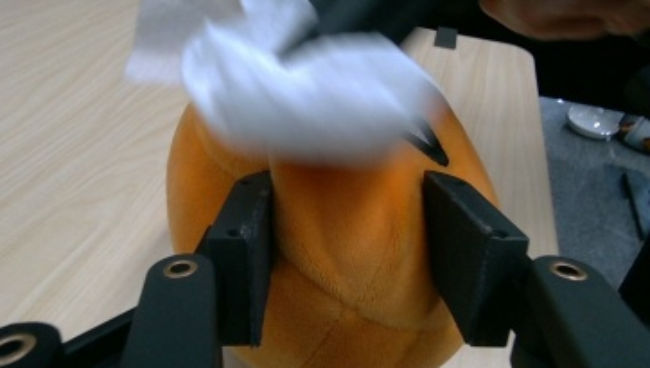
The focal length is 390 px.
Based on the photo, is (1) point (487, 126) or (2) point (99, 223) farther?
(1) point (487, 126)

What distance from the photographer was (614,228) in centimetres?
112.0

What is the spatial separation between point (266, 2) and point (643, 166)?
5.410 feet

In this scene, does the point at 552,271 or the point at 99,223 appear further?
the point at 99,223

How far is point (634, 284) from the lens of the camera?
0.378 metres

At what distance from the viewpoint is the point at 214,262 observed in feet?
0.232

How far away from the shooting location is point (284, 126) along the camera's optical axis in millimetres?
71

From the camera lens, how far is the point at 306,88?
0.070 metres

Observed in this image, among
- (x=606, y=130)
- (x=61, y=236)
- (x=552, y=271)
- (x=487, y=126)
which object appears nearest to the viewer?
(x=552, y=271)

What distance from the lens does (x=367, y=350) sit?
0.087 metres

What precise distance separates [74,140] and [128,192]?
0.223 feet

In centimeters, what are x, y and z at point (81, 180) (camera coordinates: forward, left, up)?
(22.2, 14.2, 0.2)

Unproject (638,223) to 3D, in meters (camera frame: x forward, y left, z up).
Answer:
(1.123, -0.887, -0.112)

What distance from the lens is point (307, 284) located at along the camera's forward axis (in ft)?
0.283

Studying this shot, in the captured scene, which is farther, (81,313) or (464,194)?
(81,313)

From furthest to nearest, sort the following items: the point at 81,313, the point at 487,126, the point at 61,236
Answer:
the point at 487,126
the point at 61,236
the point at 81,313

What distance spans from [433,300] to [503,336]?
18mm

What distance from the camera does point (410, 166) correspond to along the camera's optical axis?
9.8 cm

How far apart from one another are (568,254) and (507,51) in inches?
34.14

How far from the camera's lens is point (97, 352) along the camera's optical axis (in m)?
0.062

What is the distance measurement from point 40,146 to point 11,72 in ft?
0.368

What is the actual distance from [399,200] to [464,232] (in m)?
0.018

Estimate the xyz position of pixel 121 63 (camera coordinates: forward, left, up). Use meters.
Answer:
(0.319, 0.171, 0.101)
